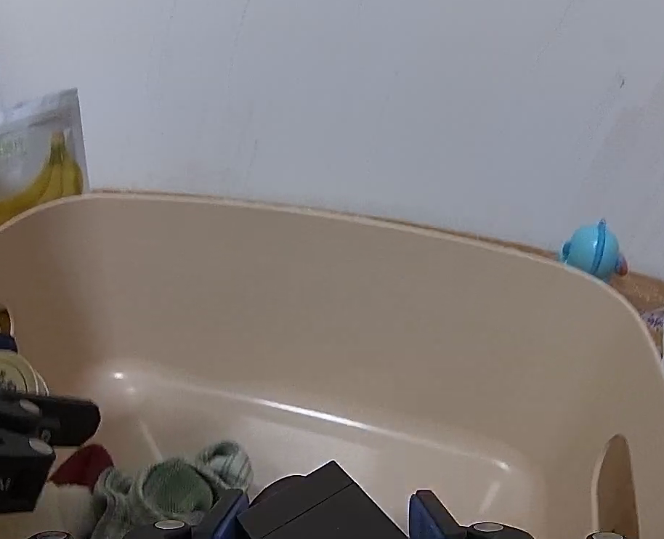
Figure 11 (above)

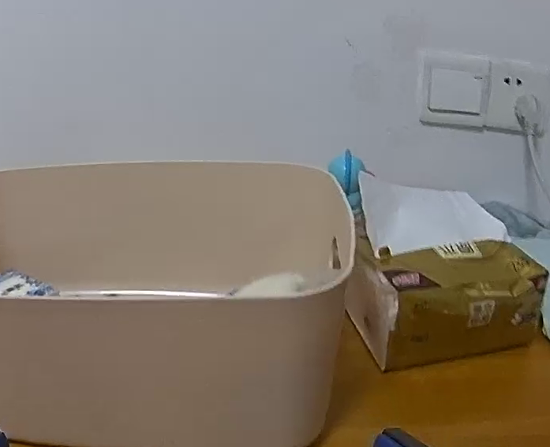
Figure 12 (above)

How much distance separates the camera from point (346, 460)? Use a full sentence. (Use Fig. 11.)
The camera's distance to point (346, 460) comes out to 265 millimetres.
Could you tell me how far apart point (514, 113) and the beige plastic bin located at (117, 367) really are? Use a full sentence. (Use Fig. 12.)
The direct distance between point (514, 113) and the beige plastic bin located at (117, 367) works out to 612 millimetres.
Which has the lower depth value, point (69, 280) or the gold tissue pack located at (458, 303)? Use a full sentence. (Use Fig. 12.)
Comparing point (69, 280) with the gold tissue pack located at (458, 303), the nearer to the camera is the gold tissue pack located at (458, 303).
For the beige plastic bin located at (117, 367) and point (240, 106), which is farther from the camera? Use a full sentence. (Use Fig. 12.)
Given the beige plastic bin located at (117, 367) and point (240, 106), the farther one from the lens is point (240, 106).
